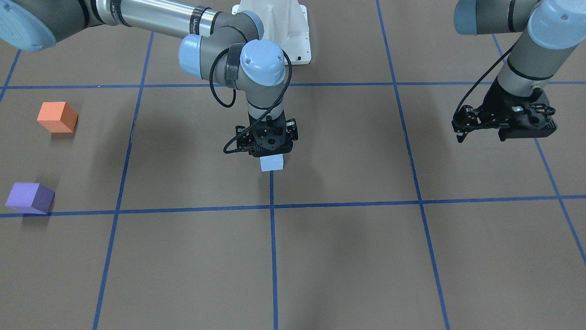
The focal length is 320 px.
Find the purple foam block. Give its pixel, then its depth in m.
(32, 197), 0.755 m
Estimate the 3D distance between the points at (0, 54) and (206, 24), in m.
0.799
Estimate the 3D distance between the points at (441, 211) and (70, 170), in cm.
100.1
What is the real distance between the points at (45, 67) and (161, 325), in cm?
85.6
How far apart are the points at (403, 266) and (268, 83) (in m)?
0.554
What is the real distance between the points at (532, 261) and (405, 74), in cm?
64.5
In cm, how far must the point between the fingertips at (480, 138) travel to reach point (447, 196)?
21.8
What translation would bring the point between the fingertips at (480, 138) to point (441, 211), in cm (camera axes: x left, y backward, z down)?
2.2, -14.0, 18.4
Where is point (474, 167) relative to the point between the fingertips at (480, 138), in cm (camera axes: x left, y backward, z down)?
-10.4, -20.4, 6.6
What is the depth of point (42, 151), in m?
0.866
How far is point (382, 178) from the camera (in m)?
0.886
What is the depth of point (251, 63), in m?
0.528
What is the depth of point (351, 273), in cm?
77.6
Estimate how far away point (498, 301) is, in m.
0.761
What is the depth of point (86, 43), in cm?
102.1
